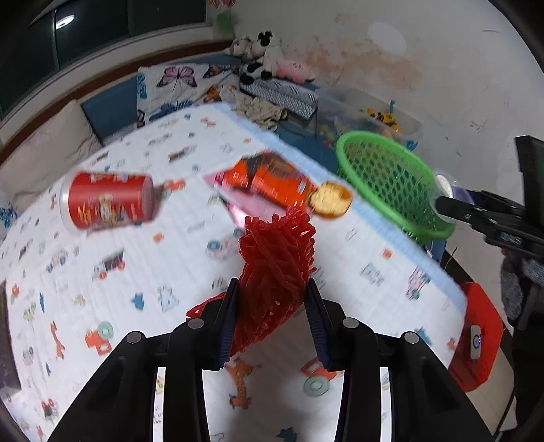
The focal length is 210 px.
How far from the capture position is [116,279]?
18.0 centimetres

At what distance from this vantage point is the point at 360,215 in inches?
10.11

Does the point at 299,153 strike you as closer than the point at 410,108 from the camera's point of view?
Yes

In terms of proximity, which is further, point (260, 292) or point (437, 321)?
point (437, 321)

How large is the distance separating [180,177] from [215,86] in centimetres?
94.8

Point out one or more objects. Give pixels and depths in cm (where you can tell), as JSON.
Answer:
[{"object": "pink wrapper", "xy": [234, 204], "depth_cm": 24.7}, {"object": "printed bed sheet", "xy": [100, 272], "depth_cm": 18.2}, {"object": "orange snack bag", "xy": [271, 182], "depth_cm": 20.1}, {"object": "red cylindrical can", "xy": [109, 200], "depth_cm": 18.1}, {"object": "red mesh net", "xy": [273, 272]}]

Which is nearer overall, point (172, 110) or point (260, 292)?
point (260, 292)

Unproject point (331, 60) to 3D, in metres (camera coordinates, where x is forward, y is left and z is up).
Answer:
(0.846, -0.315, 0.852)

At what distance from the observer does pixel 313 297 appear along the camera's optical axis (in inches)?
3.77

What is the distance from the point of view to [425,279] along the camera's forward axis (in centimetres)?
20.4

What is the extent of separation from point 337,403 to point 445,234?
0.278 meters

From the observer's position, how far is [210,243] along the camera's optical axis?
0.721ft

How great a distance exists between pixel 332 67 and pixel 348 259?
3.633ft

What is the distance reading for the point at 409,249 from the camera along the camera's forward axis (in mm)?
228

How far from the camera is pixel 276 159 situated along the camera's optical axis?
218 millimetres

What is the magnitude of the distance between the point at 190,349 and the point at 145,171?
0.320 m

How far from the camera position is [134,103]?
789mm

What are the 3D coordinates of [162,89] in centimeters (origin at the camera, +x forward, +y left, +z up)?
(79.3, 53.7, 65.8)
